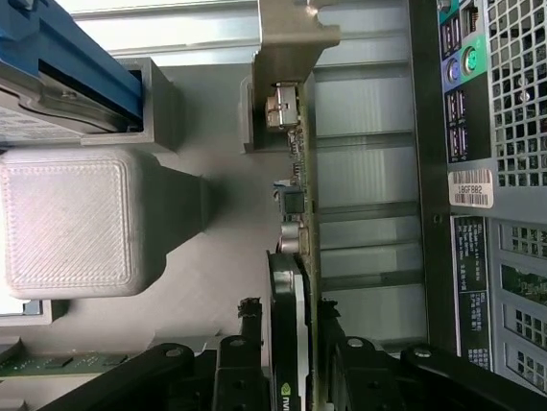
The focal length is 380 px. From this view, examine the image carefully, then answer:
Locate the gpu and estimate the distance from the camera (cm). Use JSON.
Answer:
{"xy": [295, 206], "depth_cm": 13.8}

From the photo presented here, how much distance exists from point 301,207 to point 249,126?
0.054m

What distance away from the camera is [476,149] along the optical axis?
0.173m

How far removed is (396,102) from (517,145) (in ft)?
0.260

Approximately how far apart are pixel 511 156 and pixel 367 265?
9.6 centimetres

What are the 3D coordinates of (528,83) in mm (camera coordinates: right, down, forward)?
(93, -45, 138)

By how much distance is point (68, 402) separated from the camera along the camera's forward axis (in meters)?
0.077

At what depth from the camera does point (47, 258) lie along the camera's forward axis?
0.223ft

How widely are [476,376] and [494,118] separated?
0.368 ft

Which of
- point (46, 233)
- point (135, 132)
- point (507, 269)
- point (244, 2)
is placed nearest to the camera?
point (46, 233)

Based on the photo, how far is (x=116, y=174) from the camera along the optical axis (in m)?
0.068

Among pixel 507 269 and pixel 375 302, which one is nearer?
pixel 507 269

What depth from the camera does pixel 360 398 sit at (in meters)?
0.080

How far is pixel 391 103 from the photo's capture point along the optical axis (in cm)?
21.3

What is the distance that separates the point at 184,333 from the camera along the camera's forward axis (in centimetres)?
21.1

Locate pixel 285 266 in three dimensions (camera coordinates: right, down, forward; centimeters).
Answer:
(0.4, 2.3, 14.4)

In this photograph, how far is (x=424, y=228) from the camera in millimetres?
203

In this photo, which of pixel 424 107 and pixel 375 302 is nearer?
pixel 424 107
